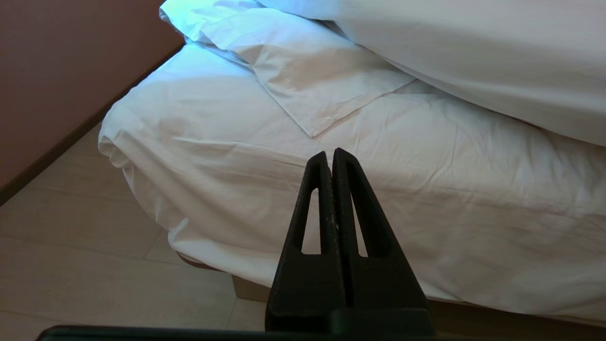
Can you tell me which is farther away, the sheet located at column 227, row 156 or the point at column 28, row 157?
the point at column 28, row 157
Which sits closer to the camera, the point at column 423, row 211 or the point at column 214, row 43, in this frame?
the point at column 423, row 211
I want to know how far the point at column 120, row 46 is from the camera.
1.551 metres
